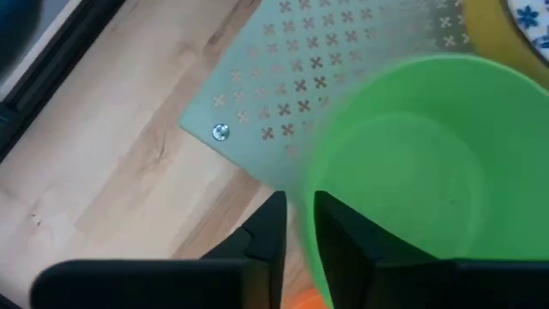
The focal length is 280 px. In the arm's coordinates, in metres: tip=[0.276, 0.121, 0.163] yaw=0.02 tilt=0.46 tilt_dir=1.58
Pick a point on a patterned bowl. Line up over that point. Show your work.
Patterned bowl: pixel (508, 22)
Going straight down, the gripper lands at: (295, 201)
Error right in the picture ≈ 0.096 m
Error up in the picture ≈ 0.081 m
Picture right, in the arm's axes = (cos(yaw), sin(yaw)) = (cos(0.02), sin(0.02)) = (1.000, 0.020)
Picture up, in the arm's axes = (-sin(yaw), cos(yaw)) = (-0.020, 1.000)
Move = error right × picture right + error up × picture up = 0.096 × (1.000, 0.020) + 0.081 × (-0.020, 1.000) = (0.094, 0.083) m
Target = tip + move = (0.276, 0.121) + (0.094, 0.083) = (0.370, 0.204) m
Distance to move = √(0.094² + 0.083²) = 0.125 m
Lined up to begin with (within 0.02 m)? 0.125 ≥ 0.02, so no
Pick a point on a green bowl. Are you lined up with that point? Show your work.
Green bowl: pixel (430, 154)
Going straight down, the gripper lands at: (295, 201)
Error right in the picture ≈ 0.067 m
Error up in the picture ≈ 0.023 m
Picture right, in the arm's axes = (cos(yaw), sin(yaw)) = (cos(0.02), sin(0.02)) = (1.000, 0.020)
Picture up, in the arm's axes = (-sin(yaw), cos(yaw)) = (-0.020, 1.000)
Move = error right × picture right + error up × picture up = 0.067 × (1.000, 0.020) + 0.023 × (-0.020, 1.000) = (0.067, 0.024) m
Target = tip + move = (0.276, 0.121) + (0.067, 0.024) = (0.343, 0.145) m
Distance to move = √(0.067² + 0.024²) = 0.071 m
Lined up (within 0.02 m)? 0.071 ≥ 0.02, so no
